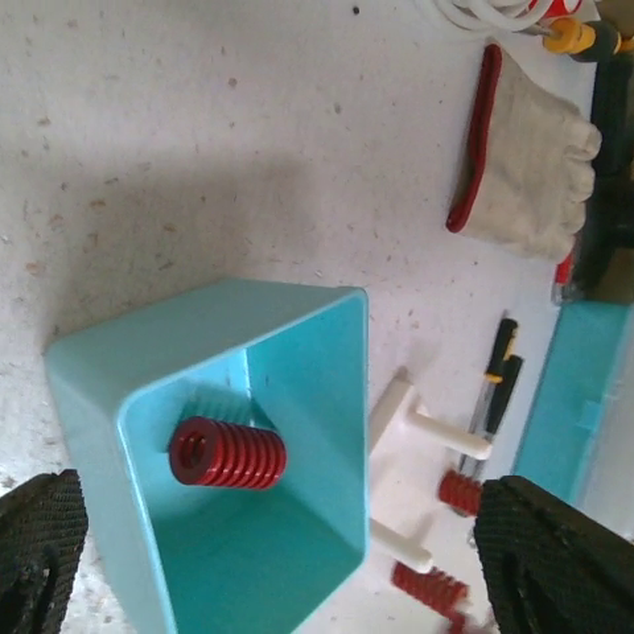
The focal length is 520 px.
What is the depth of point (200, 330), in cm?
17.4
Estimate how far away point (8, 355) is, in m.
0.180
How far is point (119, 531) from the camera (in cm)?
17.3
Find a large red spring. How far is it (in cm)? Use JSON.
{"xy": [211, 452], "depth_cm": 21.6}
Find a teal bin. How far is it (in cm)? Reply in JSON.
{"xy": [202, 560], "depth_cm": 25.0}
